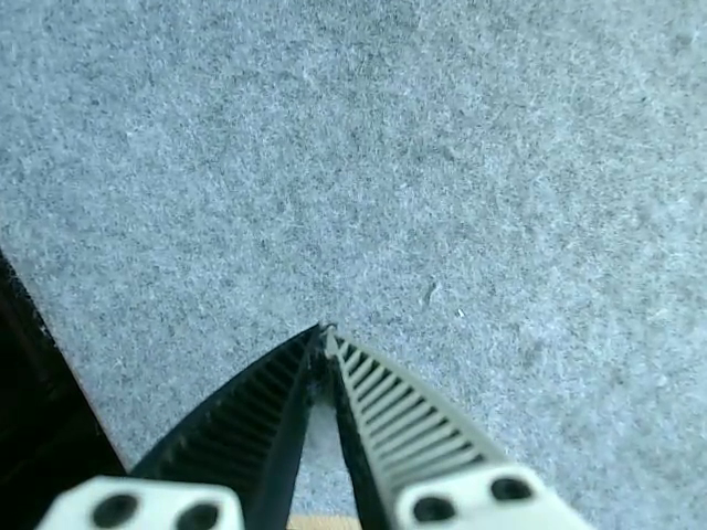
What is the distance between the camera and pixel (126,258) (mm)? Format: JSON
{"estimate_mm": 194}
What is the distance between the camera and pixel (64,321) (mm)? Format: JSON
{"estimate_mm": 198}
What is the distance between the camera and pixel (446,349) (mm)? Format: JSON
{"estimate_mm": 200}
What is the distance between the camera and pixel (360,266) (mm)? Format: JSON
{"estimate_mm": 195}
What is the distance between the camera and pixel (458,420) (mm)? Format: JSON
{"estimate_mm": 94}
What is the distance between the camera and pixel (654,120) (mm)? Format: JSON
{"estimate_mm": 186}
